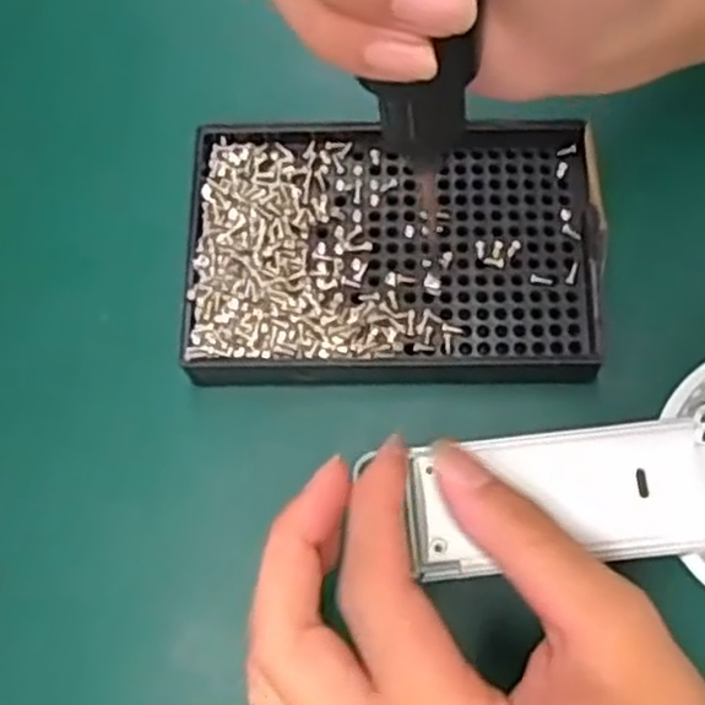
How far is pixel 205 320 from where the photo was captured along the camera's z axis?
286mm

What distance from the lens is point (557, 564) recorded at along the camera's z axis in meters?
0.212

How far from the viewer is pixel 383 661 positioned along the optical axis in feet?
0.670

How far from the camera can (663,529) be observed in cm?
24.9

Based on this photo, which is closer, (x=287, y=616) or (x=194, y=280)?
(x=287, y=616)

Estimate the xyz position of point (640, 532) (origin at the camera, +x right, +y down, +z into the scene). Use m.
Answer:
(0.084, 0.052, 0.250)

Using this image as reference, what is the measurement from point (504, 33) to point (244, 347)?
0.132 meters

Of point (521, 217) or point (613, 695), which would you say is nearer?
point (613, 695)

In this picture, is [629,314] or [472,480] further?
[629,314]

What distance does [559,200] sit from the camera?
0.990ft

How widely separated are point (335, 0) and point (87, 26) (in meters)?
0.272

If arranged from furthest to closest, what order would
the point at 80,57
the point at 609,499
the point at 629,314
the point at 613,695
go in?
the point at 80,57
the point at 629,314
the point at 609,499
the point at 613,695

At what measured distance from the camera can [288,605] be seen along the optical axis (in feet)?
0.719

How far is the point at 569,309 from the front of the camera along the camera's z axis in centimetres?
28.9

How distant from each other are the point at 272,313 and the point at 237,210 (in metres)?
0.041

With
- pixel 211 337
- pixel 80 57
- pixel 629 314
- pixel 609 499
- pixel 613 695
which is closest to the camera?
pixel 613 695

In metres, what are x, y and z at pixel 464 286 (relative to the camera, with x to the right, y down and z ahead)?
(0.038, -0.023, 0.294)

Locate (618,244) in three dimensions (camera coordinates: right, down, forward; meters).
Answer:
(0.099, -0.040, 0.317)

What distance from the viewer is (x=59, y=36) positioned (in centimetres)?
40.6

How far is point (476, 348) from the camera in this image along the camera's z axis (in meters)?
0.287

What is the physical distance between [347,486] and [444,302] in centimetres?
8.4

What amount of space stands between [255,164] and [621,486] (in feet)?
0.541

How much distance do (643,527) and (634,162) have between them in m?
0.140
